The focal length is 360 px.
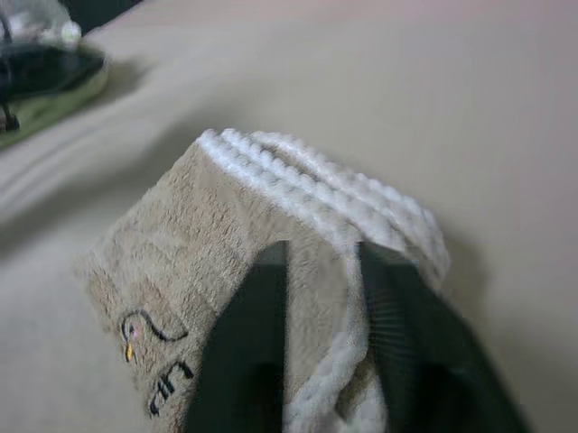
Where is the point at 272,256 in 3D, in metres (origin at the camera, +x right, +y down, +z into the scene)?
(-0.003, 0.010, 0.087)

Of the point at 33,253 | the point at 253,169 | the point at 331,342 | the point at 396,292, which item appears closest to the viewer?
the point at 396,292

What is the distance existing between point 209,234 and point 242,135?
2.46 inches

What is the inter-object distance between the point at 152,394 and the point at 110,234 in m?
0.093

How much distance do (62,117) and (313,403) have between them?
430mm

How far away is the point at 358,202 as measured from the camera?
136 millimetres

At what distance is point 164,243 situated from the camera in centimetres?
17.2

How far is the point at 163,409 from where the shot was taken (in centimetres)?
12.8

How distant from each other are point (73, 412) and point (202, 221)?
0.102 meters

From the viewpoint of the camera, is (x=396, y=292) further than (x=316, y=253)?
No

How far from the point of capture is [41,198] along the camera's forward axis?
11.31 inches

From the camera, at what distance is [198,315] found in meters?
0.140

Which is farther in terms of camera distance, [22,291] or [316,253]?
[22,291]

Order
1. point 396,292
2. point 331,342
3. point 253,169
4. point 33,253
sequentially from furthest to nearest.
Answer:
point 33,253 > point 253,169 > point 331,342 > point 396,292

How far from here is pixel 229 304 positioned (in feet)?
0.239

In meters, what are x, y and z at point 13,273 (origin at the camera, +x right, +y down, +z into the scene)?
(-0.180, 0.038, 0.233)

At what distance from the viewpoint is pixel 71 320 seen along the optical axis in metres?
0.188

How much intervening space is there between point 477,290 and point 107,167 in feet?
0.901

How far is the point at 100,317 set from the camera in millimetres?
168

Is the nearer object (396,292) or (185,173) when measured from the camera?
(396,292)

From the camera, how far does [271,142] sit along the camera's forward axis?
18.5cm

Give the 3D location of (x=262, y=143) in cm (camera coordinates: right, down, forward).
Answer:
(-1.2, -3.8, 18.6)

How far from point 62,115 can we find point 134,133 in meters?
0.151
